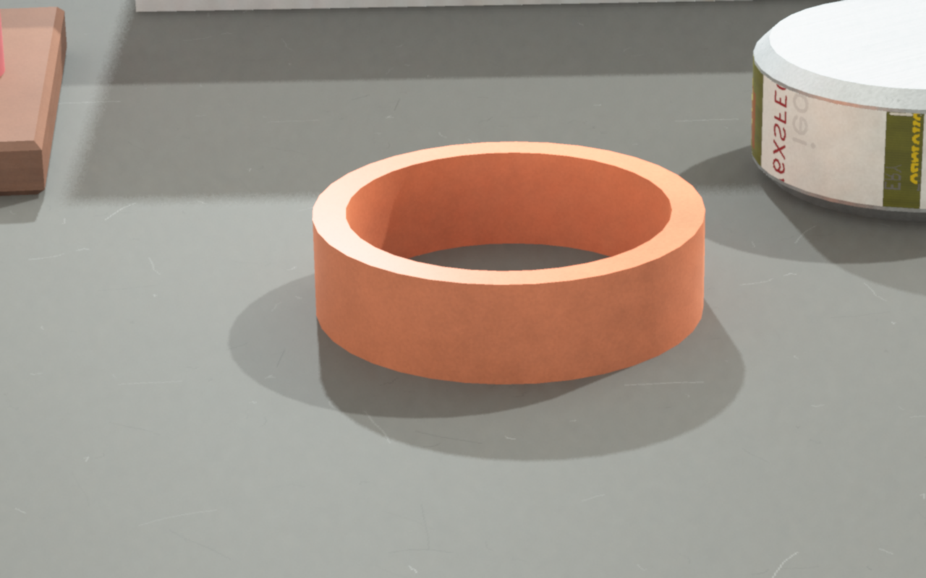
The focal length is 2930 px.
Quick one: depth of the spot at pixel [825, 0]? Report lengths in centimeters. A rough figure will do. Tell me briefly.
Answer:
Maybe 91 centimeters.
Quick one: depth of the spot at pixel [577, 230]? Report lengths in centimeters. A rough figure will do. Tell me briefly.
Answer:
Maybe 72 centimeters.
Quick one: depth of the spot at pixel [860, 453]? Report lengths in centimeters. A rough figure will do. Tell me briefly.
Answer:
Maybe 61 centimeters.
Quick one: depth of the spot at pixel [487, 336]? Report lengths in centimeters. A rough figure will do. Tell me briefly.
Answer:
Maybe 64 centimeters.
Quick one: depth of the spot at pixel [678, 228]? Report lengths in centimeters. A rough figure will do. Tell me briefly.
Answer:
Maybe 67 centimeters.
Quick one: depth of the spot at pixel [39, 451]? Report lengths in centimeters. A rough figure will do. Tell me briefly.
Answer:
Maybe 62 centimeters.
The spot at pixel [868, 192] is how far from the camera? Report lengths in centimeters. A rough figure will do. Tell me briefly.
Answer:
The camera is 73 centimeters from the spot at pixel [868, 192].
